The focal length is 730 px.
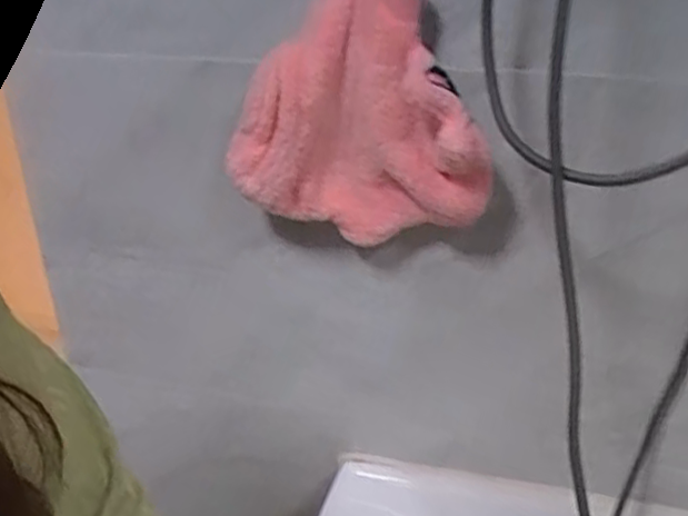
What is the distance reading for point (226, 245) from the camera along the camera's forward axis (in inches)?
23.00

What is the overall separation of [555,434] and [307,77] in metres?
0.329

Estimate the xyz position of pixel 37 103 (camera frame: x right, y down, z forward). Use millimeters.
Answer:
(-249, -125, 591)

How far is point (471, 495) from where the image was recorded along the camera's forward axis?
58.5 cm

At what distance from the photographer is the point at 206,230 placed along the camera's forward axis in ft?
1.914

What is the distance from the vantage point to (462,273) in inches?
21.20

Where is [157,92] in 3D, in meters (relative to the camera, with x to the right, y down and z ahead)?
(-0.139, -0.123, 0.540)

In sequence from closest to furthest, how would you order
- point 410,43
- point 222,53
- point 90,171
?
point 410,43 → point 222,53 → point 90,171

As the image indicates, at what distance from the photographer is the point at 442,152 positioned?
45.3 centimetres

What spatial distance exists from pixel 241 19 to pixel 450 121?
14.7 cm

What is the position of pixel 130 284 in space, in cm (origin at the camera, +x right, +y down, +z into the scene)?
(-18.8, 2.3, 64.5)

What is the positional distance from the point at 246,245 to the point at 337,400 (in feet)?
0.513

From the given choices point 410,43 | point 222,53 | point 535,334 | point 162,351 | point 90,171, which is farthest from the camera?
point 162,351

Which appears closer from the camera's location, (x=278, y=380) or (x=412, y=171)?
(x=412, y=171)

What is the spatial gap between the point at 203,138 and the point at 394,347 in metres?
0.220

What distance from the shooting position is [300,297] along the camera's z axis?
58.5cm

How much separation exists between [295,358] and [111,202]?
201 millimetres

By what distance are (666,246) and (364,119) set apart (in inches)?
8.51

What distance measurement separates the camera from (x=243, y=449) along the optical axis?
2.299ft

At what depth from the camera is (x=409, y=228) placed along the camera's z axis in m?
0.524

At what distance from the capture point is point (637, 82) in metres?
0.421

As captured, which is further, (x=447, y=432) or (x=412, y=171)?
(x=447, y=432)

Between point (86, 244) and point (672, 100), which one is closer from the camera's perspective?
point (672, 100)
